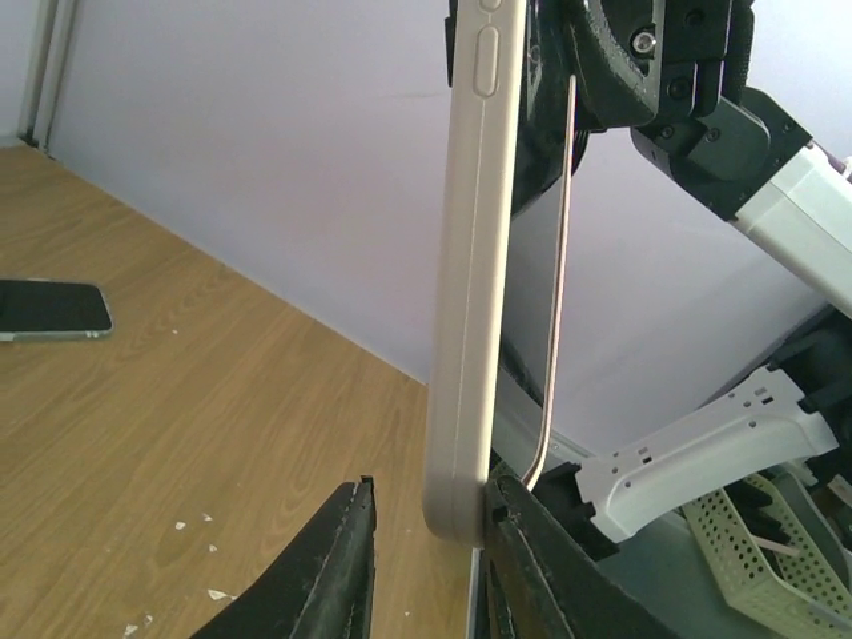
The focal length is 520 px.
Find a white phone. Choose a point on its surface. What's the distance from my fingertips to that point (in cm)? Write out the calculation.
Where the fingertips would meet: pixel (428, 512), depth ≈ 9.5 cm
White phone: pixel (489, 59), depth ≈ 8.6 cm
Forward = object depth − fingertip depth = 8.6 − 9.5 = -0.9 cm
Right of the fingertips ≈ 1.0 cm
Down from the fingertips ≈ -7.8 cm
Distance = √(forward² + right² + down²) = √((-0.9)² + 1.0² + (-7.8)²) = 7.9 cm
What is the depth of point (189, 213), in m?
0.72
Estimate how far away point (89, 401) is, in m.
0.45
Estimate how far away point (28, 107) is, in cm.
66.5
